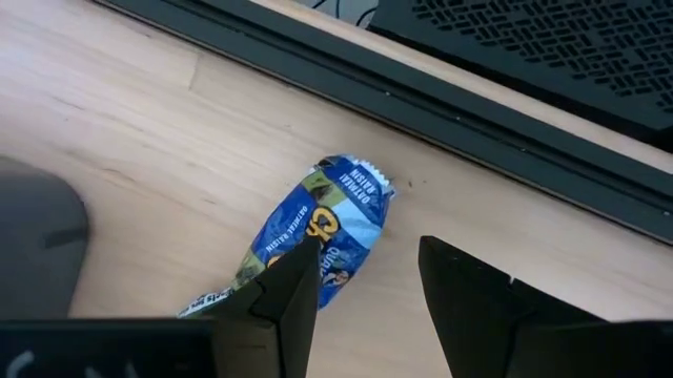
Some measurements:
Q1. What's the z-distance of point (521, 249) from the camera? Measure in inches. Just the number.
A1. 5.2

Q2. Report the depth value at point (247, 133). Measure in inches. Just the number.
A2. 5.4

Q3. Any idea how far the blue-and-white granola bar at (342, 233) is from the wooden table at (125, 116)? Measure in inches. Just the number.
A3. 4.1

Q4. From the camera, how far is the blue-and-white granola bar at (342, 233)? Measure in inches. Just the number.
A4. 4.4

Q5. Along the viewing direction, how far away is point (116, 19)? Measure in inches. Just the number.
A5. 5.5

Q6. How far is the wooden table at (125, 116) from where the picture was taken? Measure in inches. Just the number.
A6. 5.6

